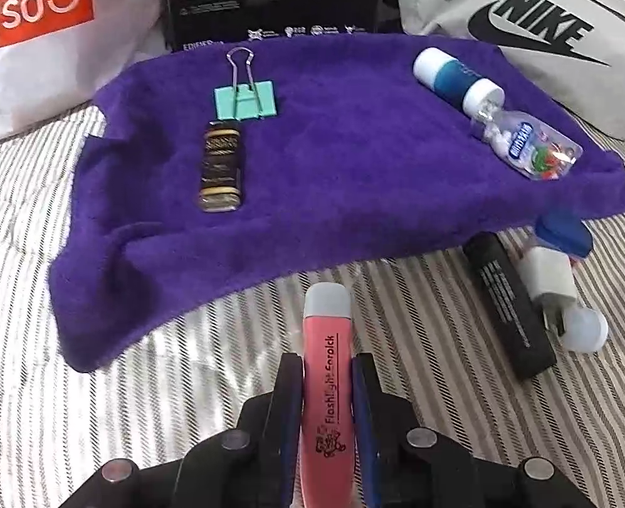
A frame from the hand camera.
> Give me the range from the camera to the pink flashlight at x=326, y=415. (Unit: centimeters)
Somewhere near 10.7 centimeters.
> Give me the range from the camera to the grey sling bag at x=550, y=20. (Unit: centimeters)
Somewhere near 26.1 centimeters.
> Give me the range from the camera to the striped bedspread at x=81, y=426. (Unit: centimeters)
Somewhere near 13.9 centimeters.
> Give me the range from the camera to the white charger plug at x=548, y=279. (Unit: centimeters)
Somewhere near 16.4 centimeters.
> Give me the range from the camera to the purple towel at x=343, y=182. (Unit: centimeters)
Somewhere near 22.6 centimeters.
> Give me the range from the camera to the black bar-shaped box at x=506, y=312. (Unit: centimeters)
Somewhere near 16.6 centimeters.
